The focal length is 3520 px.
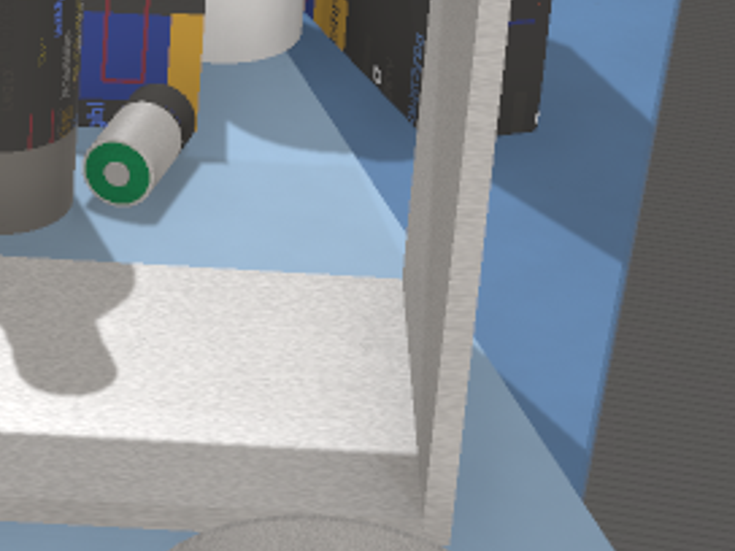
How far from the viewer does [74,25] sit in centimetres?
148.3

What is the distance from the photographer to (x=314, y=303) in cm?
145.5

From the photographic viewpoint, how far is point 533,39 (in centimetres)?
161.7

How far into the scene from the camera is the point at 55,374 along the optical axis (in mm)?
1388

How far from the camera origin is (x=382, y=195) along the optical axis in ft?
5.163

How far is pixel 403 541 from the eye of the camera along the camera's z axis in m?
1.248

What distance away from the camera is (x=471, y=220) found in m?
1.257
